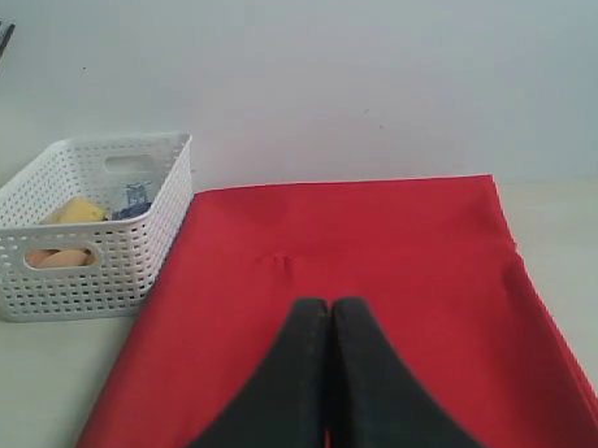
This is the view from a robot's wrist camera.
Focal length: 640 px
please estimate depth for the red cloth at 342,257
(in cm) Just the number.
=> 56.5
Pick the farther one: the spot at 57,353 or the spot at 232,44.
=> spot at 232,44
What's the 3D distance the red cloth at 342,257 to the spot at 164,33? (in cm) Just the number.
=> 28.3
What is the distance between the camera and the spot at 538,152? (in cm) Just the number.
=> 68.8
